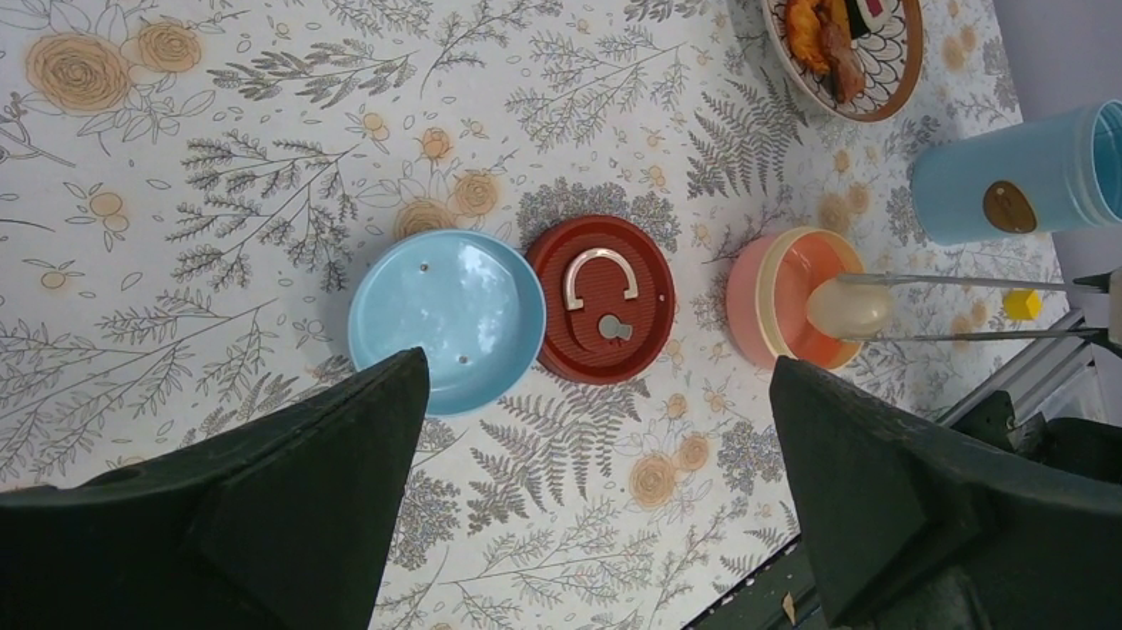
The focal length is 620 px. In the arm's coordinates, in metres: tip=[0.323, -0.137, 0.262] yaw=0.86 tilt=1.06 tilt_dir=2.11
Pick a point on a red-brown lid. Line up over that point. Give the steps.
Red-brown lid: pixel (593, 251)
Going straight down, the gripper lands at: (397, 364)
Gap right in the picture ≈ 0.121 m
Gap up in the picture ≈ 0.076 m
Picture right, in the arm's axes = (cos(yaw), sin(yaw)) = (cos(0.86), sin(0.86)) = (0.652, 0.758)
Picture up, in the arm's axes = (-sin(yaw), cos(yaw)) = (-0.758, 0.652)
Move = gap right · picture right + gap up · picture up = 0.121 · (0.652, 0.758) + 0.076 · (-0.758, 0.652) = (0.021, 0.141) m
Target = tip + move = (0.323, -0.137) + (0.021, 0.141) = (0.344, 0.004) m
Distance to move = √(0.021² + 0.141²) = 0.143 m
Lined up before moving (within 0.02 m)? 0.143 ≥ 0.02, so no
